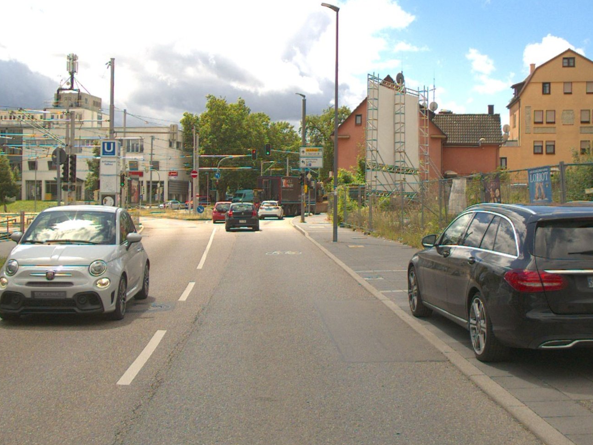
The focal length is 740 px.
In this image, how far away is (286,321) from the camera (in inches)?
389

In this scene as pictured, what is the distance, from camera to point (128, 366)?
722 cm

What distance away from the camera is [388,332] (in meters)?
8.90

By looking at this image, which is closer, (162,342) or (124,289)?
(162,342)

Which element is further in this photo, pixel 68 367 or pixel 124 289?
pixel 124 289

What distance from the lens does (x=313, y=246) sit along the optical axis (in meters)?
26.1

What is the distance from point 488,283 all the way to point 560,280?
87 centimetres

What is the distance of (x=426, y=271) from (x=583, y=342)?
334 centimetres

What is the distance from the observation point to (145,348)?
26.7 feet

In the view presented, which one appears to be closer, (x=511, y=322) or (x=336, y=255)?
(x=511, y=322)

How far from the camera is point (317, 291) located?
13394mm

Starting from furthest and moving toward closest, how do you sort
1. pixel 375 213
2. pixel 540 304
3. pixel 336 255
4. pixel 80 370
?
1. pixel 375 213
2. pixel 336 255
3. pixel 80 370
4. pixel 540 304

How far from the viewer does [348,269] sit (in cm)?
1697

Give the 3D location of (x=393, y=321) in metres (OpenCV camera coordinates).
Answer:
(1.26, 1.23, 9.77)

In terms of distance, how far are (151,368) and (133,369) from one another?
0.19 m

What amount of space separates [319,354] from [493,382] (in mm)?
1978

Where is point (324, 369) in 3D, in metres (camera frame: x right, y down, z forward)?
(0.26, 1.31, 7.03)

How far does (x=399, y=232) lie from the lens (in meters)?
27.8

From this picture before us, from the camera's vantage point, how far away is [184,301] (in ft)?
40.0

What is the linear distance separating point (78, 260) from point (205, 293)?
406 cm

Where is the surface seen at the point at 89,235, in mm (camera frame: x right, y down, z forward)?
(-3516, 218, 12520)

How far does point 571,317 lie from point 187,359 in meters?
3.72

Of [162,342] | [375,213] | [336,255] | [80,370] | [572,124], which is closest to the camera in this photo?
[80,370]
